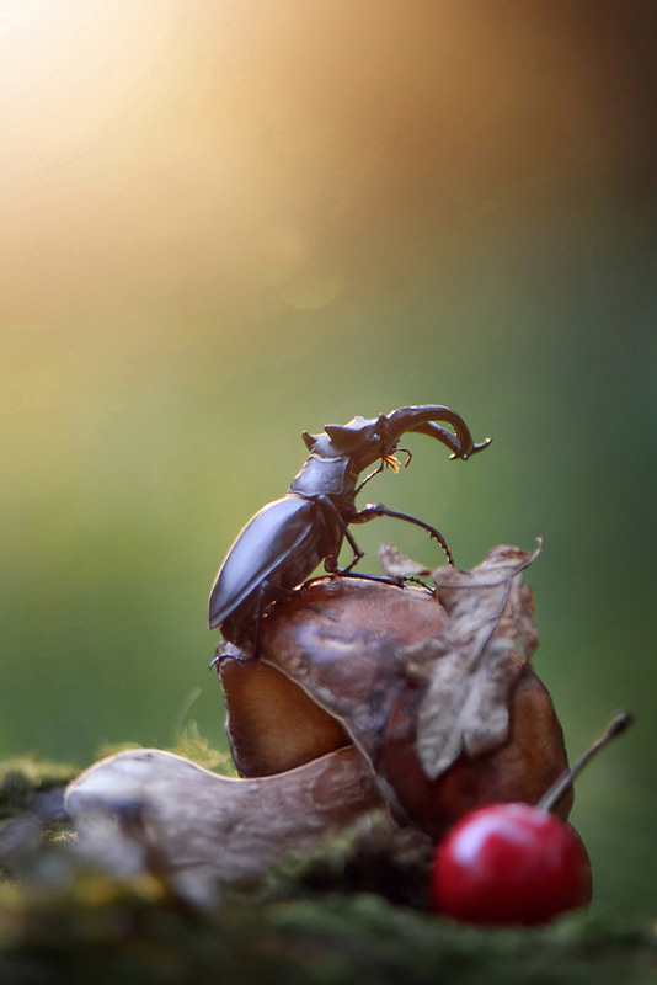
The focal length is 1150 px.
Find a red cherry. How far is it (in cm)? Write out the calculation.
Location: (511, 867)
Endpoints: (432, 872), (589, 862)
Size in the image = √((589 − 432)² + (872 − 862)²) = 157 px
Real size ≈ 2.1 cm
Depth = focal length × real size / size in the image = 1150 × 2.1 / 157 = 15.4 cm
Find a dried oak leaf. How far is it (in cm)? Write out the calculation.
Location: (474, 659)
Endpoints: (439, 775), (506, 548)
Size in the image = √((506 − 439)² + (775 − 548)²) = 237 px
Real size ≈ 3.9 cm
Depth = focal length × real size / size in the image = 1150 × 3.9 / 237 = 18.9 cm
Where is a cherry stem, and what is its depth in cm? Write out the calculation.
Location: (582, 761)
Endpoints: (539, 809), (630, 712)
Size in the image = √((630 − 539)² + (809 − 712)²) = 133 px
Real size ≈ 1.9 cm
Depth = focal length × real size / size in the image = 1150 × 1.9 / 133 = 16.4 cm
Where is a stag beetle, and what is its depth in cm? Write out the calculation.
Location: (320, 515)
Endpoints: (209, 621), (438, 404)
Size in the image = √((438 − 209)² + (621 − 404)²) = 315 px
Real size ≈ 6.0 cm
Depth = focal length × real size / size in the image = 1150 × 6.0 / 315 = 21.9 cm
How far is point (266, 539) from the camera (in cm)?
21.3
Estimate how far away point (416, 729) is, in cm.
18.3
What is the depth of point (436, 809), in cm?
18.1
